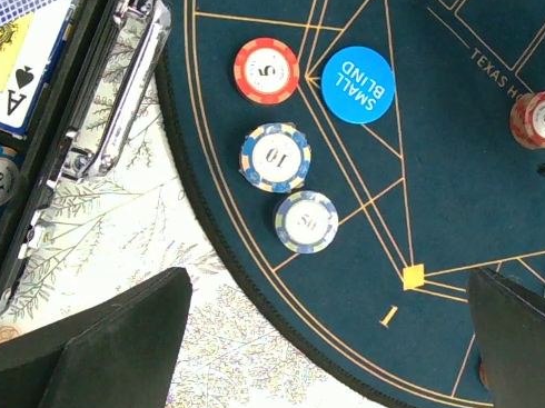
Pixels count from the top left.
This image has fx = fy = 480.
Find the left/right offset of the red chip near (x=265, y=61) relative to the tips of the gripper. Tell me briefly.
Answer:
Just about 4.2 cm to the left.
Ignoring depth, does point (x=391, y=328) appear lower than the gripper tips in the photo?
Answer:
Yes.
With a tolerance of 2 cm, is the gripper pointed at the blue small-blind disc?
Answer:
no
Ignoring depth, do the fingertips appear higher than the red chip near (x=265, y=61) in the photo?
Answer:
No.
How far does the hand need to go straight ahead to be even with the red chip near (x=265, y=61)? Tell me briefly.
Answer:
17.5 cm from the fingertips.
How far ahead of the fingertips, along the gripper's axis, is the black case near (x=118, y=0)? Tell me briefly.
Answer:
16.5 cm.
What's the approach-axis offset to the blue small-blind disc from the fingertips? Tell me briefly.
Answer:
18.5 cm or so.
